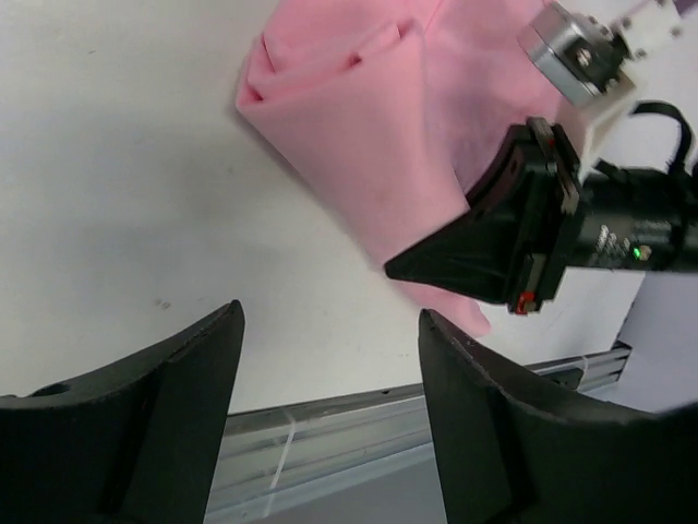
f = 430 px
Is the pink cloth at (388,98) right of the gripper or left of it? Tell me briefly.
Confirmed: right.
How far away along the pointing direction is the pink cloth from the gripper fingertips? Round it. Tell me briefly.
I'd say 10 cm.
